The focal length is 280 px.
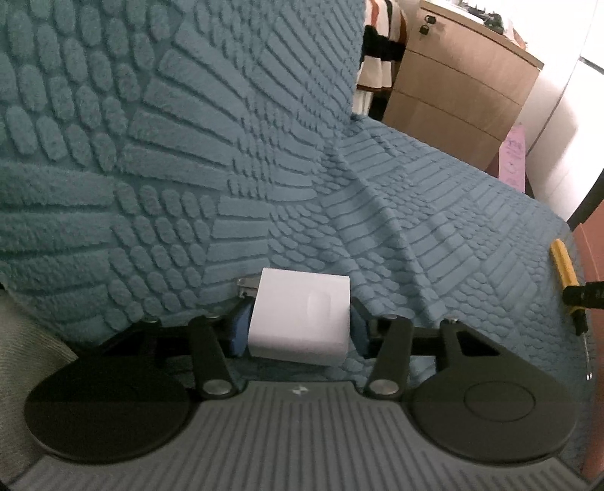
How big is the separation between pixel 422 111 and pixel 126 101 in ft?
2.957

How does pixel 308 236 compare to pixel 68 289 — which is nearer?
pixel 68 289

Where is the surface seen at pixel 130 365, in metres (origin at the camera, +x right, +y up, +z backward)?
(-0.046, -0.035, -0.060)

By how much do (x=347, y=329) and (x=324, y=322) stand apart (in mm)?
12

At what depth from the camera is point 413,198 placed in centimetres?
25.8

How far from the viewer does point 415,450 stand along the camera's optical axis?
0.127 ft

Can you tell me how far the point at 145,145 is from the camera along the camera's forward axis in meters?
0.088

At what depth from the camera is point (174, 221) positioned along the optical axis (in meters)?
0.115

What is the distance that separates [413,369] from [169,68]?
199mm

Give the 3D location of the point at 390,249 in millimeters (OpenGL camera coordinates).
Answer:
(69, -11, -213)

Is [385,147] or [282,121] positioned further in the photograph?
[385,147]

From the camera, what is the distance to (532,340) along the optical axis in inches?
6.64

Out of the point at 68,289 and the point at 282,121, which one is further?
the point at 282,121

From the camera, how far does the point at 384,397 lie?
5.7 cm

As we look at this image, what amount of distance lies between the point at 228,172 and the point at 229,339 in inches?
3.52

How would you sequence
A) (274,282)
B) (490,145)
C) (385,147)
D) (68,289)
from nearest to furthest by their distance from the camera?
(68,289), (274,282), (385,147), (490,145)

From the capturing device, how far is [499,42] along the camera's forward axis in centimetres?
48.8

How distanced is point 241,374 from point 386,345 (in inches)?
3.71

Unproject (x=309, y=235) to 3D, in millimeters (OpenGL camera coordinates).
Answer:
(6, 0, -213)

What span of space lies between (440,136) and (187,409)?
0.971 metres

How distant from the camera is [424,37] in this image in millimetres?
593

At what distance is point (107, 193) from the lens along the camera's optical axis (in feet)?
0.246

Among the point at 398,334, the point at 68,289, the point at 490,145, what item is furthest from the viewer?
the point at 490,145
